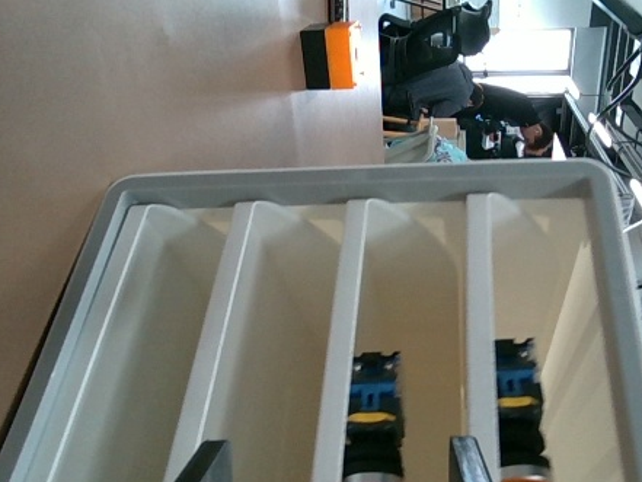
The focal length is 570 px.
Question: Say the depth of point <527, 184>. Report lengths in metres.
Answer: Estimated at 0.30 metres.

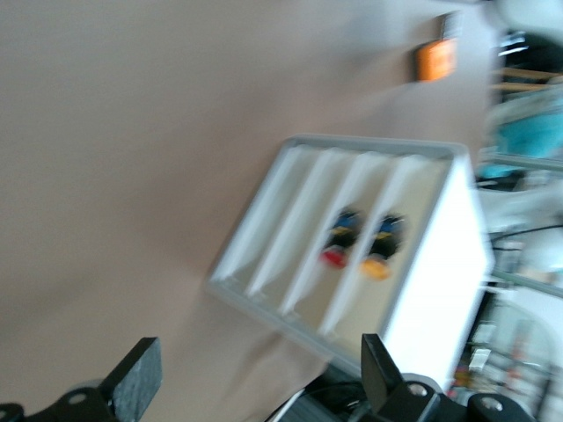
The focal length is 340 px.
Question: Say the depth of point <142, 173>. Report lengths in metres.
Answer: Estimated at 0.43 metres.

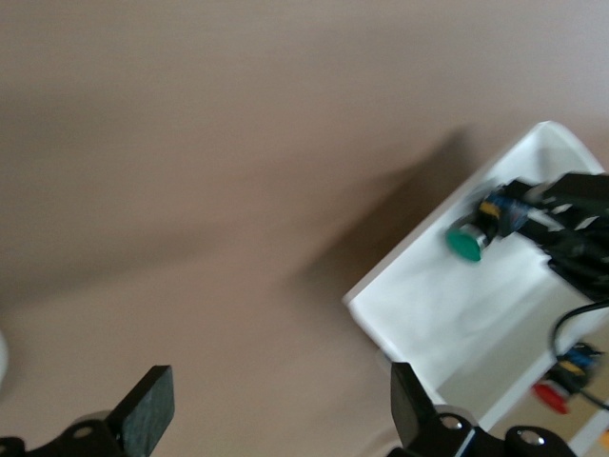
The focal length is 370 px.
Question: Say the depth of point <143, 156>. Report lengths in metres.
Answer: Estimated at 0.29 metres.

